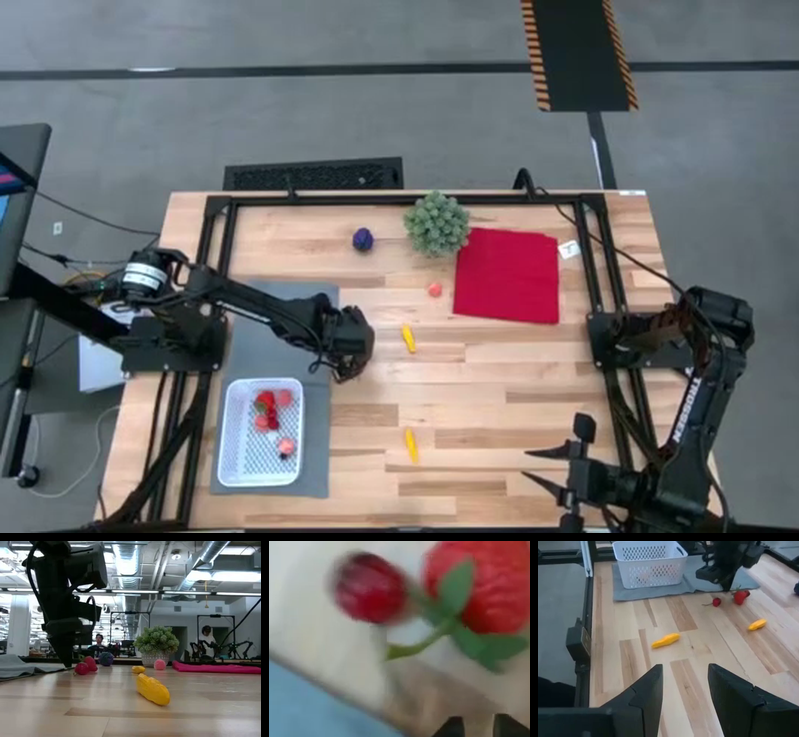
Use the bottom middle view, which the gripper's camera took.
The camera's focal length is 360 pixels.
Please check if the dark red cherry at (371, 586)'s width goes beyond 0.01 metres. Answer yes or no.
yes
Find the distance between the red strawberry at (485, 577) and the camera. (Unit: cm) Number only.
9.3
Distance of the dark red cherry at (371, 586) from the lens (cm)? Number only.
10.6
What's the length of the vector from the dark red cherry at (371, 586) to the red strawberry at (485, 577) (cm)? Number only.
3.4
